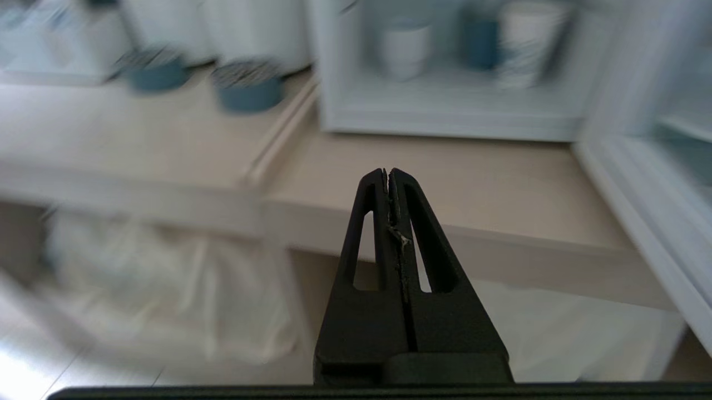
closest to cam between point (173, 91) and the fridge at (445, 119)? Going with the fridge at (445, 119).
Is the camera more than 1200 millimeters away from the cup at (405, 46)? nope
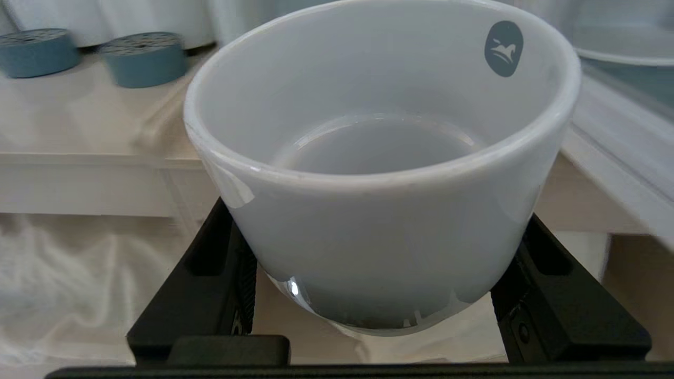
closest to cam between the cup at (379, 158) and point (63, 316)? Going with the cup at (379, 158).
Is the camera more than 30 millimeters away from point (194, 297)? yep
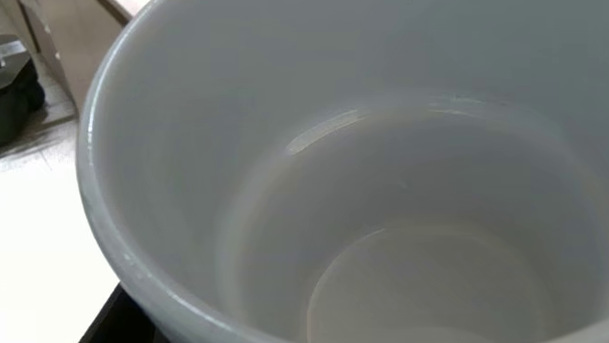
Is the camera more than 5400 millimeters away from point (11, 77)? nope
